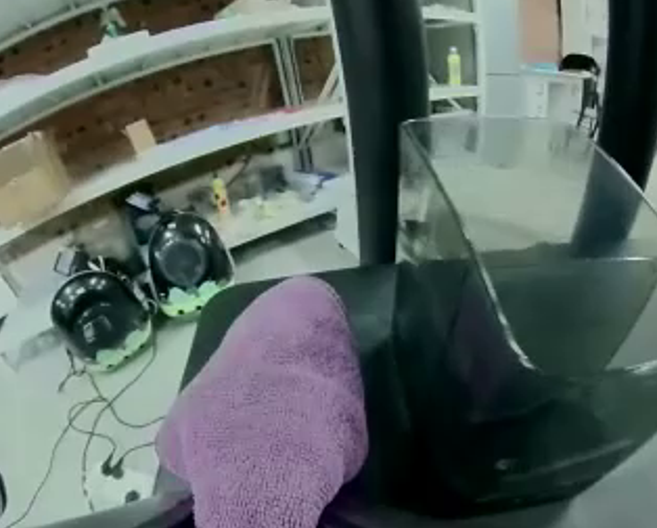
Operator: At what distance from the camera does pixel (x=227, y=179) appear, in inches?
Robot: 72.9
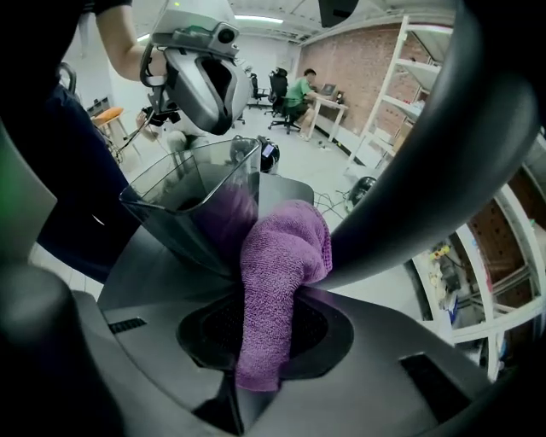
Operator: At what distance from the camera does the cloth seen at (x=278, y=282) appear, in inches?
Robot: 3.0
